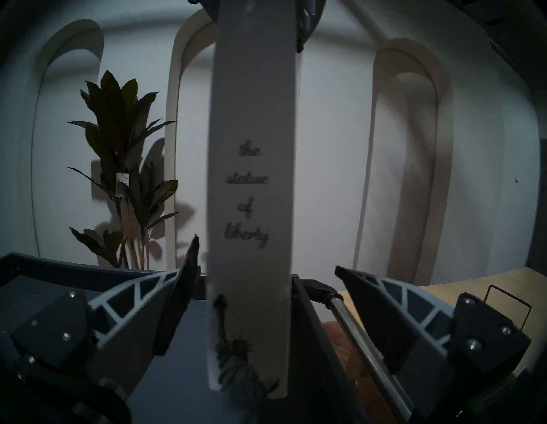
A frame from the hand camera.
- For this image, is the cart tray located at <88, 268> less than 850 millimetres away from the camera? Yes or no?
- yes
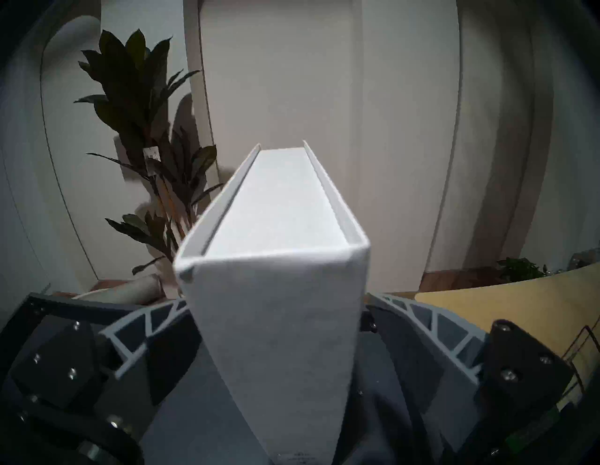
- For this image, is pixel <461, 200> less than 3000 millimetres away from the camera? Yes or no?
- yes
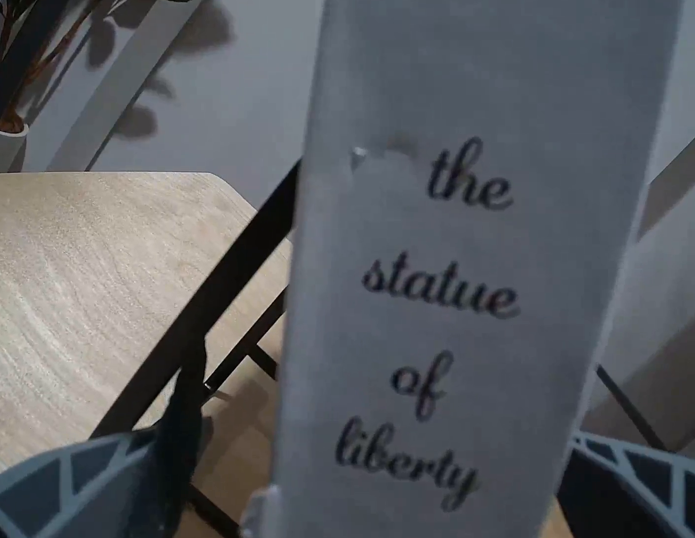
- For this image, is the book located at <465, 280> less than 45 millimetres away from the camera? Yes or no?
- no
